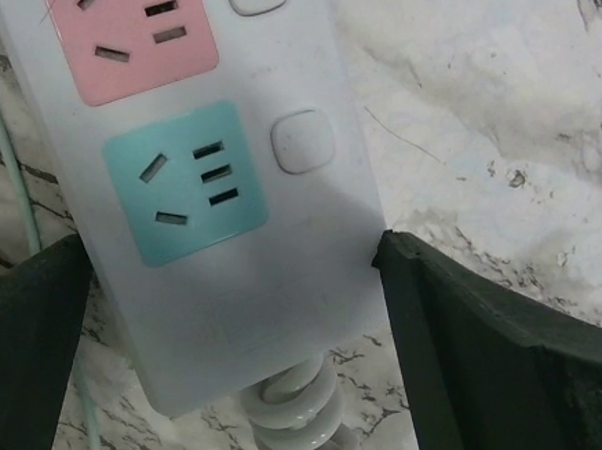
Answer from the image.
**Question:** Measuring sideways from the teal outlet, which edge of the frame, left or right, could a ruler reach in the shortest distance?
Options: left | right
**Answer:** left

**Question:** Splitting the photo down the middle, which half would be wrong to throw away if the socket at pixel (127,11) is needed, left or right?
Options: left | right
**Answer:** left

**Question:** If you index the photo as a matrix with rows counted from the top, does the socket sit in a later row than the teal outlet?
Options: yes | no
**Answer:** no

